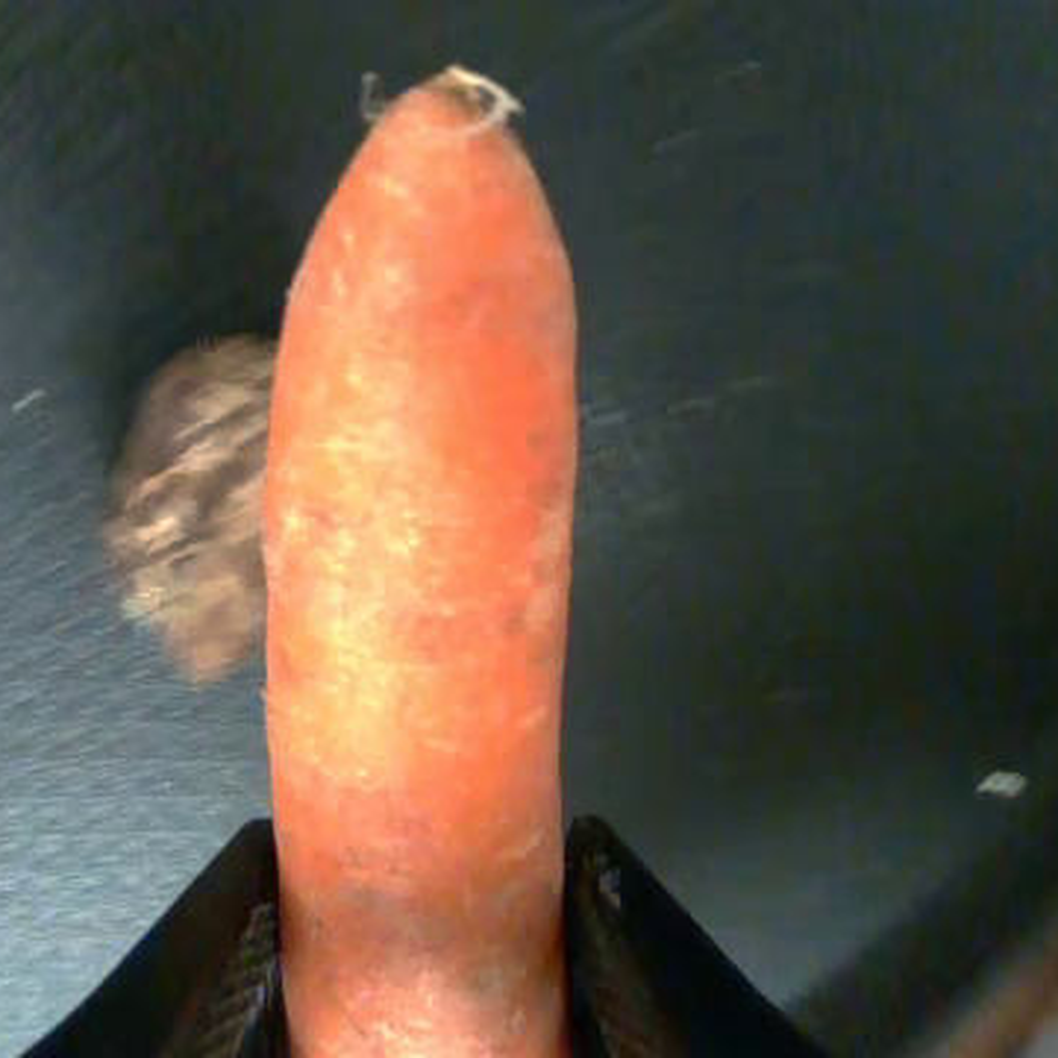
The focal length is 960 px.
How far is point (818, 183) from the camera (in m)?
0.168
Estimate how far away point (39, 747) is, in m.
0.148
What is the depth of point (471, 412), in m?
0.072
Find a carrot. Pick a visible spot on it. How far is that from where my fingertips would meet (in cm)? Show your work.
Where the fingertips would meet: pixel (424, 868), depth ≈ 9.5 cm
Carrot: pixel (421, 421), depth ≈ 7.1 cm
Ahead = object depth − fingertip depth = 7.1 − 9.5 = -2.4 cm
Right of the fingertips ≈ 0.0 cm
Down from the fingertips ≈ -4.2 cm
Distance = √(ahead² + right² + down²) = √((-2.4)² + 0.0² + (-4.2)²) = 4.8 cm
